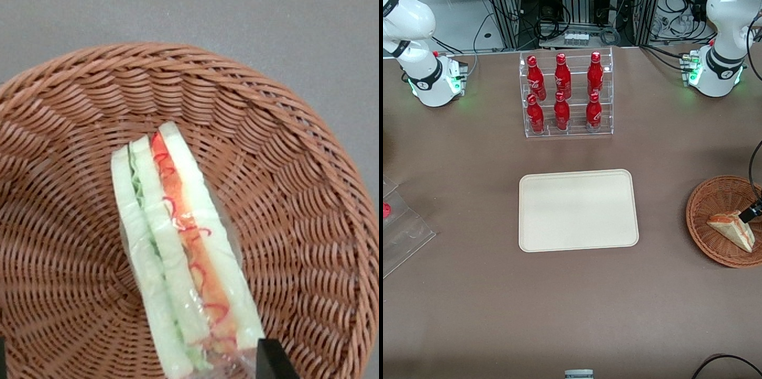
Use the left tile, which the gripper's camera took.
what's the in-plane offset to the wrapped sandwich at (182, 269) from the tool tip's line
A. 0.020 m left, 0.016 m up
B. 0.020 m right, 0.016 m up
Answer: B. 0.020 m right, 0.016 m up
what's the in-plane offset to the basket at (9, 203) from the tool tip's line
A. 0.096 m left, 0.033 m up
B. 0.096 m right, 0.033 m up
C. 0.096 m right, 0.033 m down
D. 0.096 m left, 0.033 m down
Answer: A. 0.096 m left, 0.033 m up
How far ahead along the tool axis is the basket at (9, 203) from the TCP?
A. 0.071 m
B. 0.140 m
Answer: B. 0.140 m
